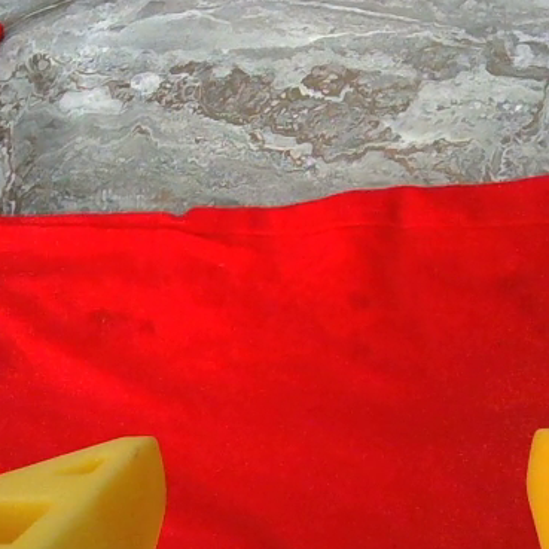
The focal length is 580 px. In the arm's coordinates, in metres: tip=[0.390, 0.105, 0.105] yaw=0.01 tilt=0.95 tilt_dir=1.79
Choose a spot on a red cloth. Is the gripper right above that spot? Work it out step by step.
Red cloth: pixel (345, 363)
Going straight down, the gripper lands at: (429, 493)
Offset right in the picture ≈ -0.024 m
Offset up in the picture ≈ 0.040 m
Picture right, in the arm's axes = (cos(yaw), sin(yaw)) = (cos(0.01), sin(0.01)) = (1.000, 0.010)
Picture up, in the arm's axes = (-sin(yaw), cos(yaw)) = (-0.010, 1.000)
Move = offset right · picture right + offset up · picture up = -0.024 · (1.000, 0.010) + 0.040 · (-0.010, 1.000) = (-0.024, 0.040) m
Target = tip + move = (0.390, 0.105) + (-0.024, 0.040) = (0.366, 0.145) m
Distance to move = √((-0.024)² + 0.040²) = 0.047 m
Lined up (within 0.02 m)? 0.047 ≥ 0.02, so no
